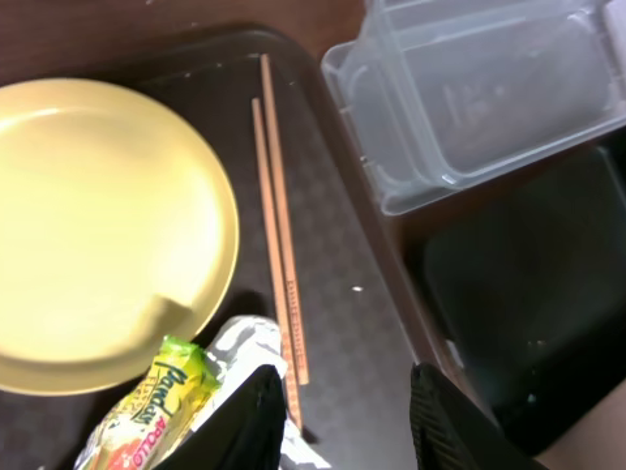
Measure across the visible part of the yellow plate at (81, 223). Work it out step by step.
Actual size ≈ 18.2 cm
Edge pixels: (79, 80), (79, 392)
Size in pixels = 392 − 80 = 312 px
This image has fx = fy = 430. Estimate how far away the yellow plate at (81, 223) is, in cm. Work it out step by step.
Depth = focal length × actual size ÷ size in pixels = 430 × 18.2 ÷ 312 = 25.1 cm
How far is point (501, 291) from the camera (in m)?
0.356
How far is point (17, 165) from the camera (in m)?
0.247
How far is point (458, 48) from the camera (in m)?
0.354
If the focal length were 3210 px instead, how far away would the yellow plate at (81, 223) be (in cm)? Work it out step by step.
Depth = focal length × actual size ÷ size in pixels = 3210 × 18.2 ÷ 312 = 187.2 cm
